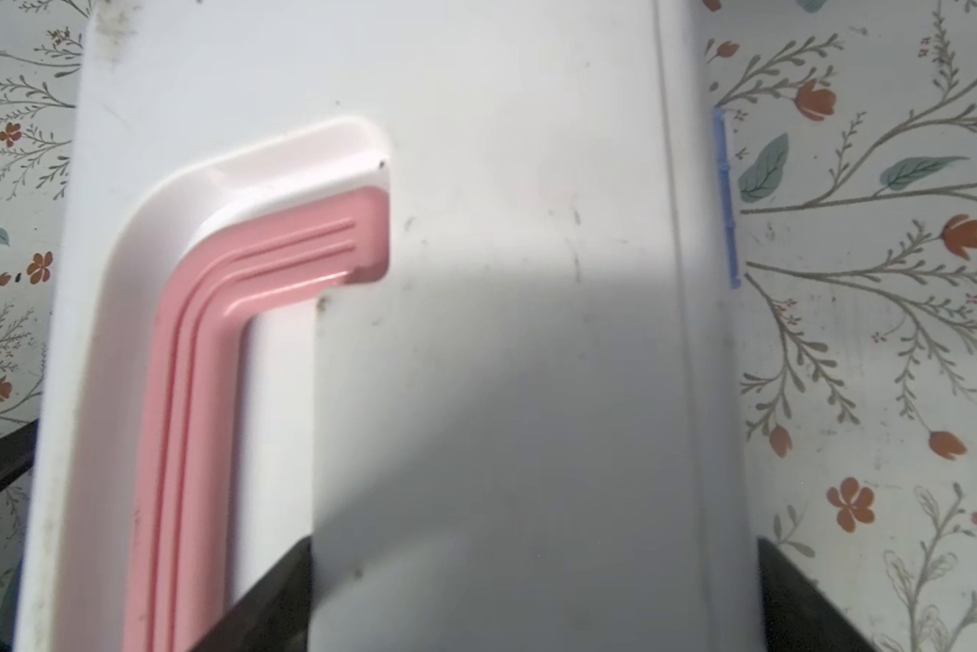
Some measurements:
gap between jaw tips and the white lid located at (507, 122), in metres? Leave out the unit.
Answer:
0.08
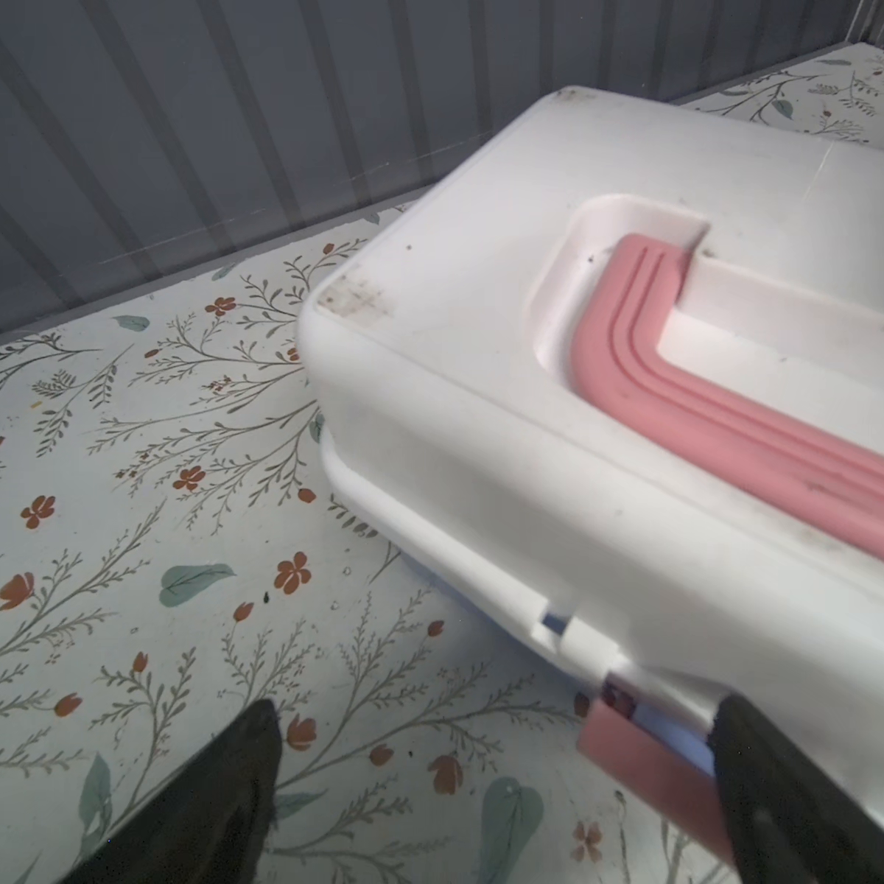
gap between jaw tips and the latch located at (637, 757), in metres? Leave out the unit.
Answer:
0.04
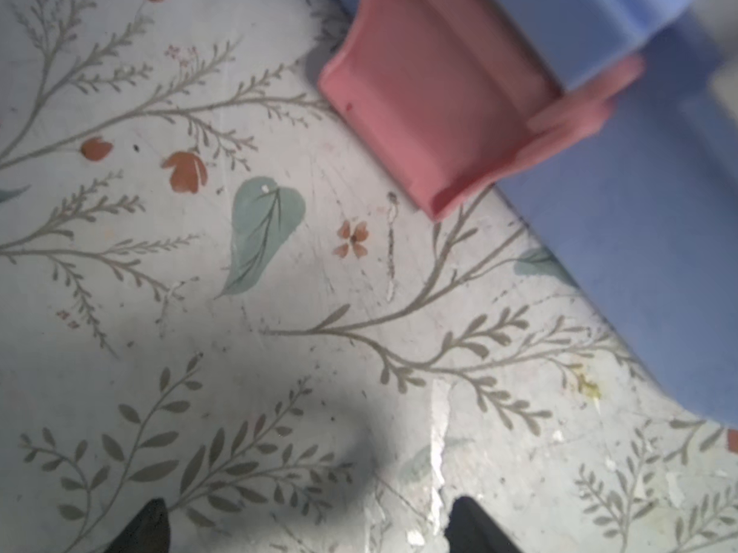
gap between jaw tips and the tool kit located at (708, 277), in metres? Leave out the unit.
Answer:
0.10
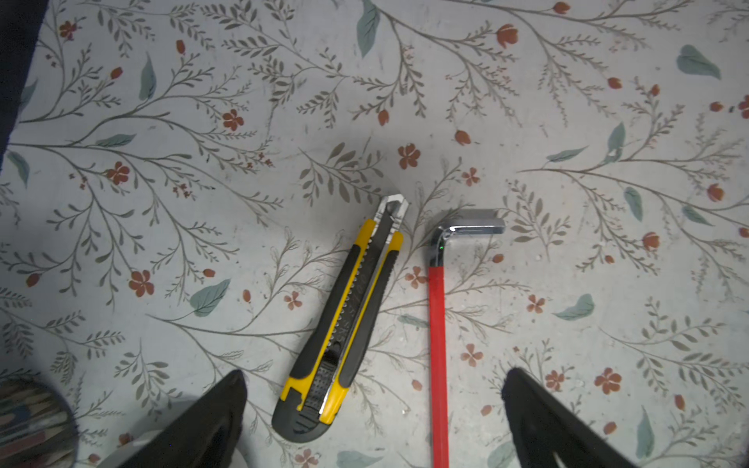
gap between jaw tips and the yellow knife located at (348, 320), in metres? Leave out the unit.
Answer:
0.08
